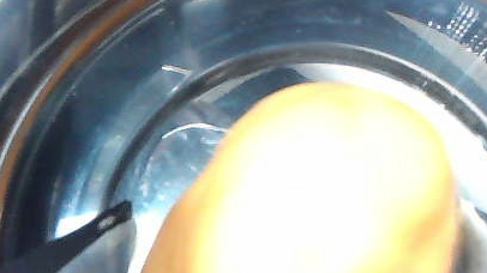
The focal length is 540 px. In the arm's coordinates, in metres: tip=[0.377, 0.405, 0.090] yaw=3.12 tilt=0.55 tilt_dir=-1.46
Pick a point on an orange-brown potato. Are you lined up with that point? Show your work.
Orange-brown potato: at (308, 243)
Going straight down, the gripper lands at: (295, 215)
Error right in the picture ≈ 0.005 m
Error up in the picture ≈ -0.005 m
Picture right, in the arm's axes = (cos(yaw), sin(yaw)) = (cos(3.12), sin(3.12)) = (-1.000, 0.022)
Picture up, in the arm's axes = (-sin(yaw), cos(yaw)) = (-0.022, -1.000)
Move = error right * picture right + error up * picture up = 0.005 * (-1.000, 0.022) + (-0.005) * (-0.022, -1.000) = (-0.005, 0.005) m
Goal = tip + move = (0.377, 0.405) + (-0.005, 0.005) = (0.372, 0.410) m
Distance to move = sqrt((-0.005)^2 + 0.005^2) = 0.007 m
Lined up (within 0.02 m)? 0.007 < 0.02, so yes
